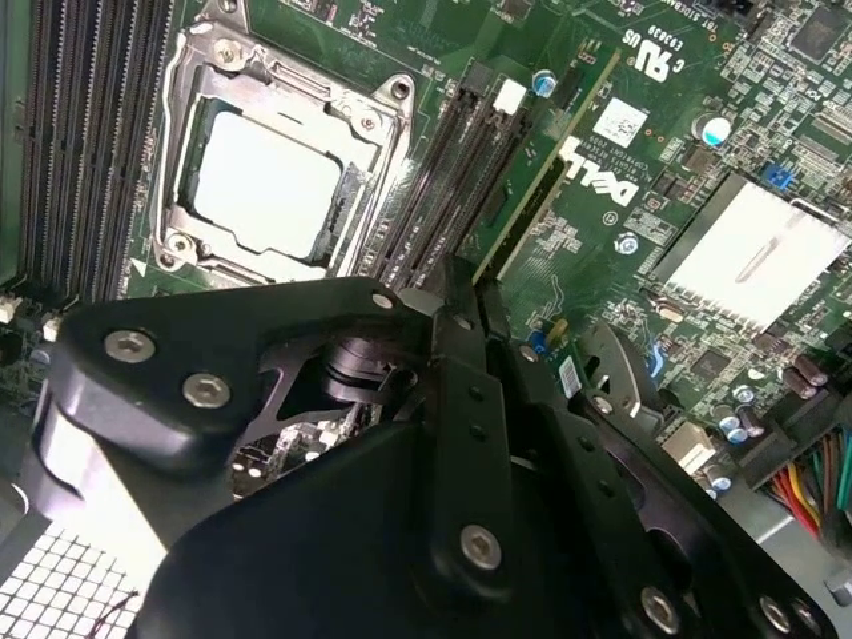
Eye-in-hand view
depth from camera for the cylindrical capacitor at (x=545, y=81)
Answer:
16 cm.
